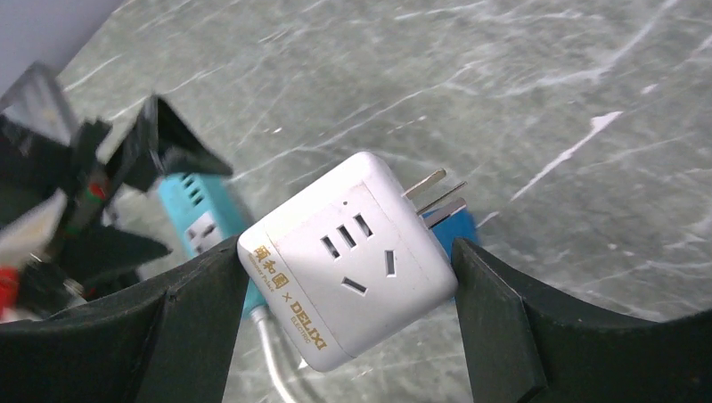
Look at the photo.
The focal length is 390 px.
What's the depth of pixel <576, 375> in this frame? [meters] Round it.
0.06m

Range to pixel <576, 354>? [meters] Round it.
0.06m

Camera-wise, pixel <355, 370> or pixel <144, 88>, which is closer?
Pixel <355, 370>

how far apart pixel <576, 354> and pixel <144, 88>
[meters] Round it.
0.52m

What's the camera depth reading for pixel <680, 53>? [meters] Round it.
0.27m

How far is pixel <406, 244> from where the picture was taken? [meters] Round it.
0.12m

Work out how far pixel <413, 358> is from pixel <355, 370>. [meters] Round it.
0.05m

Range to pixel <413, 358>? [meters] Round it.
0.30m

